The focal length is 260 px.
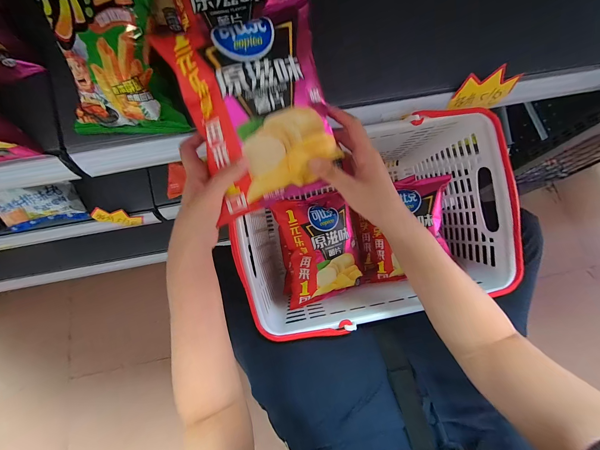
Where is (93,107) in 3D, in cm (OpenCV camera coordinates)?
(-25.2, -14.3, 31.9)

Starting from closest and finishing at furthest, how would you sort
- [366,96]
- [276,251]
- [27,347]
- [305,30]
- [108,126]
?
1. [305,30]
2. [108,126]
3. [366,96]
4. [276,251]
5. [27,347]

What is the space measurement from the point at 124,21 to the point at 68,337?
3.726ft

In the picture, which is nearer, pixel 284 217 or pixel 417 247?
pixel 417 247

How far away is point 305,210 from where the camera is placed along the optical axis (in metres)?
0.458

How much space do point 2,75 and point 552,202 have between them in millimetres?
1667

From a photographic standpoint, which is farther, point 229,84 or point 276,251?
point 276,251

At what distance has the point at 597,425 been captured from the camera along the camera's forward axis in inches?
7.90

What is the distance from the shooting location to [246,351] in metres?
0.410

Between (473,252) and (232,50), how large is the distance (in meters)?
0.511

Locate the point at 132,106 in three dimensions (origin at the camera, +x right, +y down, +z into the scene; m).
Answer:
(-0.205, -0.146, 0.319)

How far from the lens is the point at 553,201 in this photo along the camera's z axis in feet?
3.668

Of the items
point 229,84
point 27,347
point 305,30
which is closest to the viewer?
point 229,84

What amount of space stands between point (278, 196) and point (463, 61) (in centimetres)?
35.6

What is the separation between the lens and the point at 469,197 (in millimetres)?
488

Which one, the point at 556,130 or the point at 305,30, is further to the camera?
the point at 556,130

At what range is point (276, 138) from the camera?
25.3 cm

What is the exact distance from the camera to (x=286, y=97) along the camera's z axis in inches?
9.67

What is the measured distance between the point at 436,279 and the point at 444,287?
0.014m

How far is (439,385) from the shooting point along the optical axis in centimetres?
38.6

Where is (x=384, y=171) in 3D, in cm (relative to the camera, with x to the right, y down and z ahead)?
(8.9, -5.6, 27.5)

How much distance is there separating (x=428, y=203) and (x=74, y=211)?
28.68 inches

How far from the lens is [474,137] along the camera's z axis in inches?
17.50
